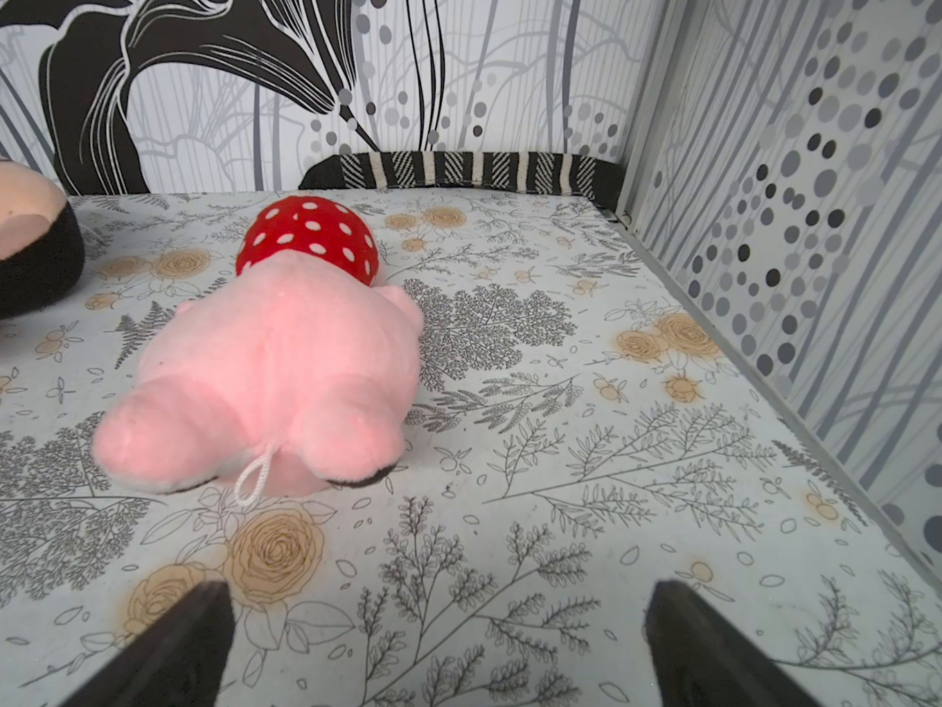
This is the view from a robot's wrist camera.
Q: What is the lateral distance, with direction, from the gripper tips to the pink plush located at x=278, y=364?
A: left by 5.6 centimeters
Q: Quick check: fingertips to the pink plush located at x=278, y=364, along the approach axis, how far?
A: 7.5 centimeters
